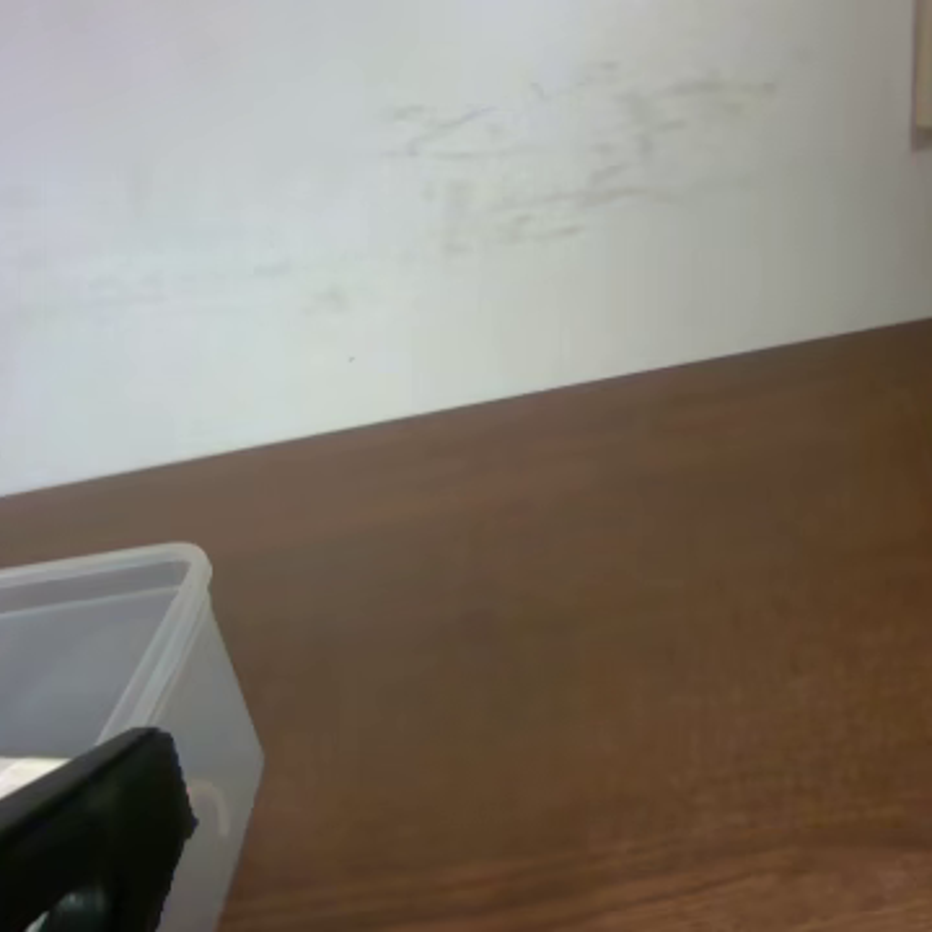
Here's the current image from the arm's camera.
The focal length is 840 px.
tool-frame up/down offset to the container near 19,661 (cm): 12.5 down
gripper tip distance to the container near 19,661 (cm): 30.2
